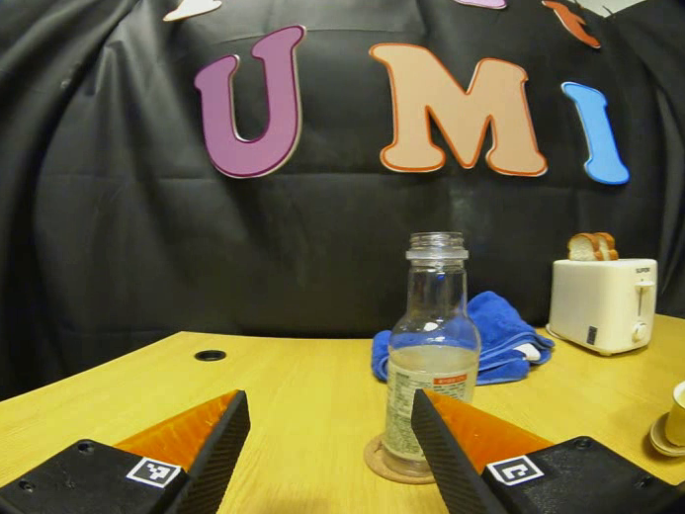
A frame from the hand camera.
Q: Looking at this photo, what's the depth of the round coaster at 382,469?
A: 19.7 cm
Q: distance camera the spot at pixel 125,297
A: 58.5 cm
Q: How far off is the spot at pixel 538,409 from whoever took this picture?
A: 25.5 cm
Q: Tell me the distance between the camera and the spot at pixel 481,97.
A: 48.4 cm
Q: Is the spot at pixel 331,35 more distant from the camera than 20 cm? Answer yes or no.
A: yes
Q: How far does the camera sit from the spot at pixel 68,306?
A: 55.0 cm
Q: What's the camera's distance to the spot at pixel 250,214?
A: 55.0 cm
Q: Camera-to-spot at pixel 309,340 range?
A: 56.7 cm
